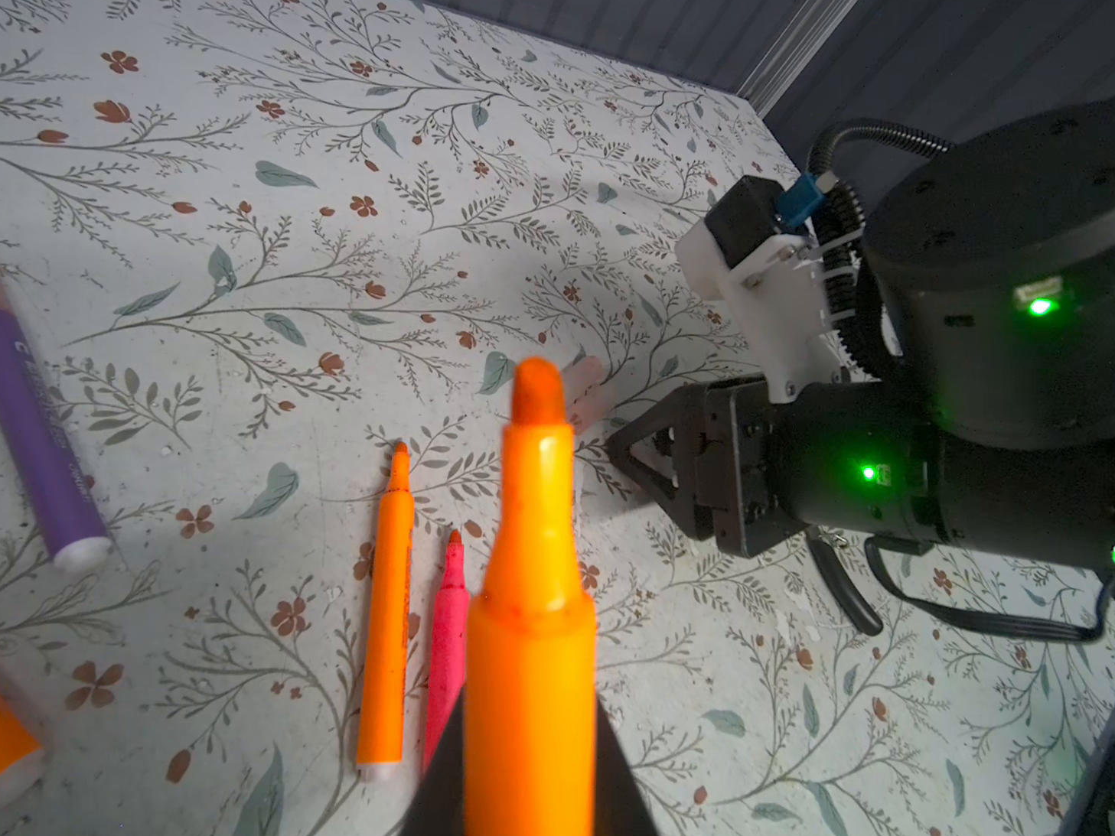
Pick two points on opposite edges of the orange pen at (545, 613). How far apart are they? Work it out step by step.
Physical size ≈ 1.4 cm
Opposite edges: (471, 613), (595, 614)
Size in the image = √((595 − 471)² + (614 − 613)²) = 124 px
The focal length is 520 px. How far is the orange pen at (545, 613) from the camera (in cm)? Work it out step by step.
Distance from the camera = focal length × physical size / size in the image = 520 × 1.4 / 124 = 5.9 cm
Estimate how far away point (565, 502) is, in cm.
6.0
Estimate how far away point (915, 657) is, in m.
0.33
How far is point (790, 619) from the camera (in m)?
0.30
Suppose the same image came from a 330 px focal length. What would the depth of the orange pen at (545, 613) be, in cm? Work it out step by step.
Distance from the camera = focal length × physical size / size in the image = 330 × 1.4 / 124 = 3.7 cm
